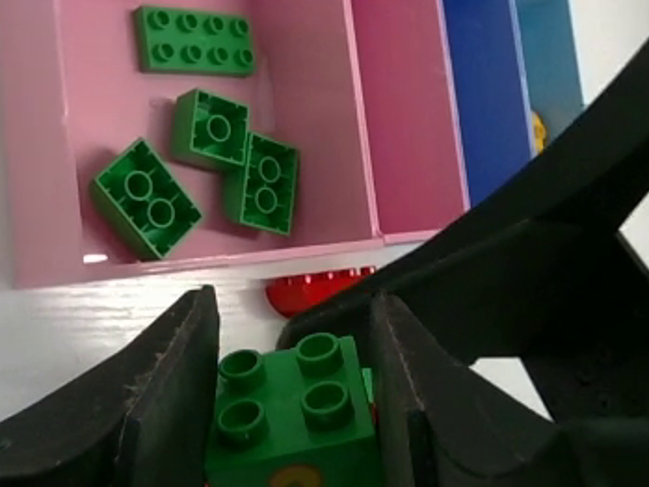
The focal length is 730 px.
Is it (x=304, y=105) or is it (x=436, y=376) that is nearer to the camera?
(x=436, y=376)

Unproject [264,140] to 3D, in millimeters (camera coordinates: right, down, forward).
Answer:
(-30, -53, 369)

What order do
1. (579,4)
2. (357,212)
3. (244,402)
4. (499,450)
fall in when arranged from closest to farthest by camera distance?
(499,450) → (244,402) → (357,212) → (579,4)

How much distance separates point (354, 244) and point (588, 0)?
1.568 ft

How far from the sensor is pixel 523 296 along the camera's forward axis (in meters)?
0.188

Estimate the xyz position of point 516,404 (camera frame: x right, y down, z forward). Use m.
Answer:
(0.023, 0.019, 0.089)

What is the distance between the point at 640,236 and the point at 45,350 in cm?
56.7

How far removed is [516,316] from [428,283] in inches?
1.43

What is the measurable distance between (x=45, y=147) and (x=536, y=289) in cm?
18.5

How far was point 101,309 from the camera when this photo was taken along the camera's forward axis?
329 mm

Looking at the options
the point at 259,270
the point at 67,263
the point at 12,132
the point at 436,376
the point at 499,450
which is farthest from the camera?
the point at 259,270

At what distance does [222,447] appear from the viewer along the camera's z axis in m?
0.133

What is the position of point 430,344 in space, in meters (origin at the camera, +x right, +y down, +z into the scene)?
(0.016, 0.015, 0.110)

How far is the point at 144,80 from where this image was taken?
13.83 inches

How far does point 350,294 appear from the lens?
0.579 ft

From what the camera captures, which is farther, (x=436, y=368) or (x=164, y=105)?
(x=164, y=105)

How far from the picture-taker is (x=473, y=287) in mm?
178

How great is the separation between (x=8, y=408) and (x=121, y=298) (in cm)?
6.7

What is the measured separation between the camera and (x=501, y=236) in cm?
17.1

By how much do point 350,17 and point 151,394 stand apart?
0.294m

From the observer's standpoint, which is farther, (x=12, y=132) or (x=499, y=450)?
(x=12, y=132)

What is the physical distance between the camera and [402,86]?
1.394 ft

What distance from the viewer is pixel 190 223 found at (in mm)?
339
